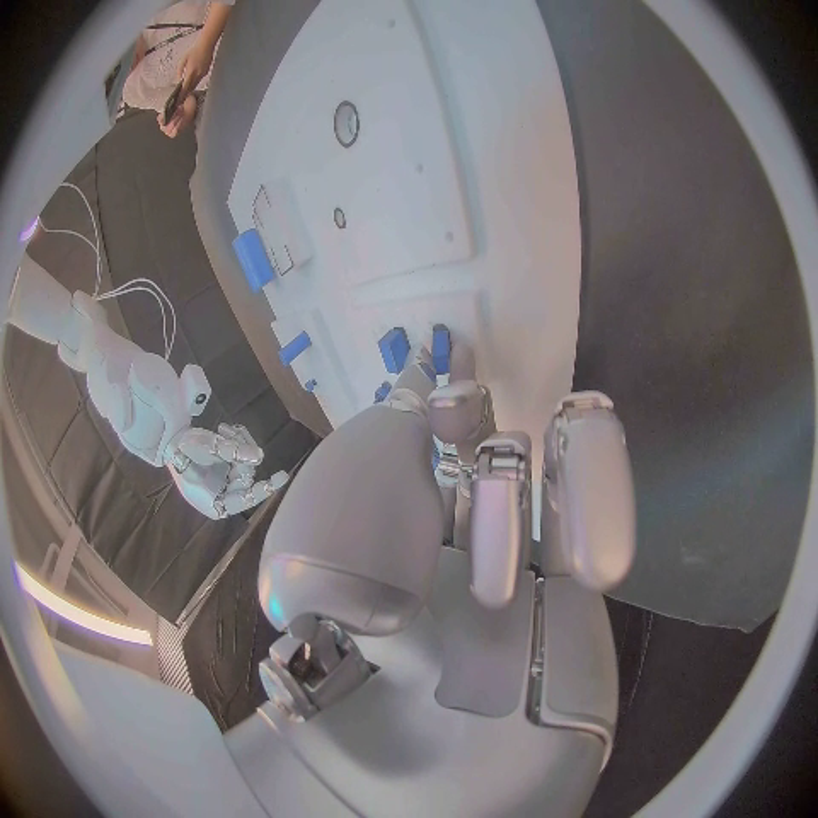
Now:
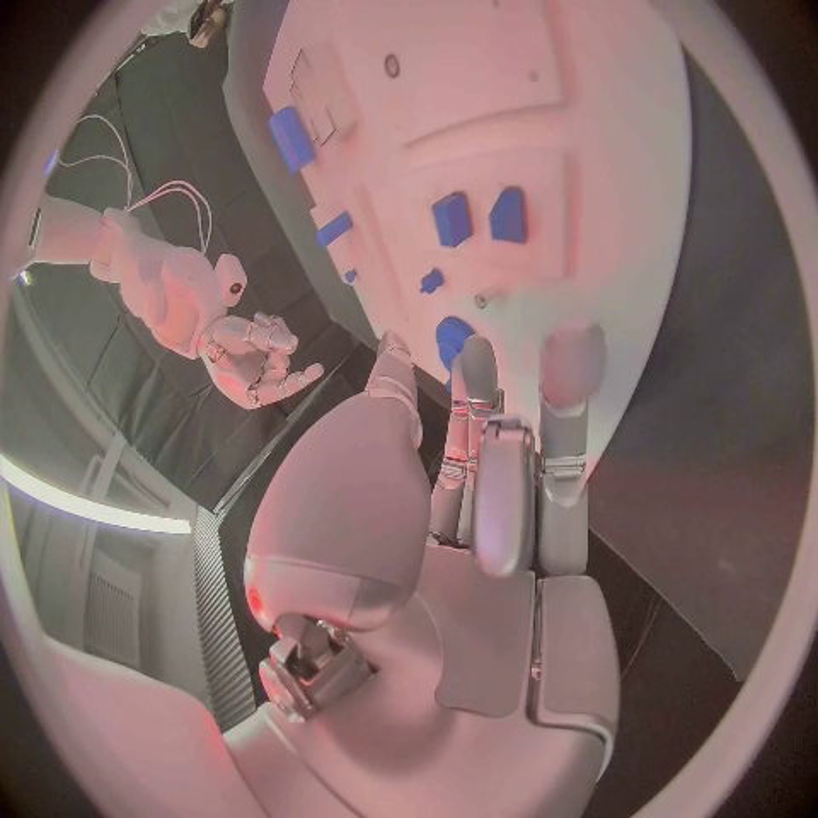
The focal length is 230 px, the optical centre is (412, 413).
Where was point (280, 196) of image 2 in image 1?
[241, 304]
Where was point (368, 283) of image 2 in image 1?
[327, 392]
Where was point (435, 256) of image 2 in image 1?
[383, 377]
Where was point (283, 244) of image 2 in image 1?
[242, 345]
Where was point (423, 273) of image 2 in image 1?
[375, 387]
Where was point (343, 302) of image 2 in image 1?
[302, 407]
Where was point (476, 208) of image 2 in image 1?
[413, 342]
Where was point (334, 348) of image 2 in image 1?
[294, 448]
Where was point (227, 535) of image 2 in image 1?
[192, 649]
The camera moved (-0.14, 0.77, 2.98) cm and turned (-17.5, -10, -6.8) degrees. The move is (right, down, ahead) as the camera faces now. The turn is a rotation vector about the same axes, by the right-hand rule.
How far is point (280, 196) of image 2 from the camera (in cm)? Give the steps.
Same point in image 1: (241, 304)
Lens distortion: too large to triangulate
Estimated depth ≈ 36.4 cm
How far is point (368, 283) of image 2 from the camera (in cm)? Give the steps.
Same point in image 1: (327, 392)
Lens distortion: too large to triangulate
Estimated depth ≈ 28.2 cm
